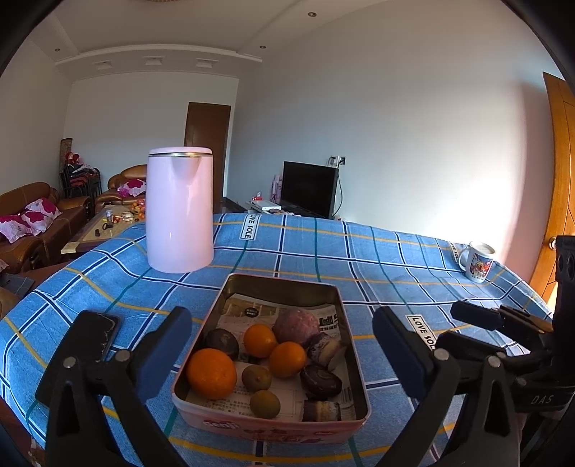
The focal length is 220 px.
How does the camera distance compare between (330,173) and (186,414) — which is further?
(330,173)

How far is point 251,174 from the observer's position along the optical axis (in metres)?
3.341

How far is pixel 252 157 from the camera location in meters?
3.270

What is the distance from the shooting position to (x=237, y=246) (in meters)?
0.480

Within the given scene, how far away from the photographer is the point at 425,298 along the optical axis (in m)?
0.355

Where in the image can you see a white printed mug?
[476, 260]

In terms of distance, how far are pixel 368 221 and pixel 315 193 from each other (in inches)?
21.06

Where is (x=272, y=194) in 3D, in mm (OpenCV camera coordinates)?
(-102, -624, 2633)

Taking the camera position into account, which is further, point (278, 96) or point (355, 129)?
point (278, 96)

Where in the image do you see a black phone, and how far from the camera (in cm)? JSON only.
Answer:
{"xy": [104, 332], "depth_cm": 18.3}

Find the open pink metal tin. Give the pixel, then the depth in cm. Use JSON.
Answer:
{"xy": [273, 424], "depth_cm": 11.2}

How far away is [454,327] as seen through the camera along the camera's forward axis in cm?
27.1

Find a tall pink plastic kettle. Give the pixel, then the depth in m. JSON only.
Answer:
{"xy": [180, 210], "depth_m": 0.330}

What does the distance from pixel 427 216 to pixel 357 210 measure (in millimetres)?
623

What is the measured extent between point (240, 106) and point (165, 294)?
4.345 m

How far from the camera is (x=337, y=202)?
187.2 centimetres

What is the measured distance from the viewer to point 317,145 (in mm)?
2008

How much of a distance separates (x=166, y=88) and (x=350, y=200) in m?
3.923

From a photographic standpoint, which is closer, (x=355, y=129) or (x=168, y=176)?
(x=168, y=176)

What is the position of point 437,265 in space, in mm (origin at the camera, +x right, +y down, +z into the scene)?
(435, 54, 499)

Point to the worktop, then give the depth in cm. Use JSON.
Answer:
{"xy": [388, 266], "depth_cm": 47.8}

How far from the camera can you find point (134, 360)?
60 mm
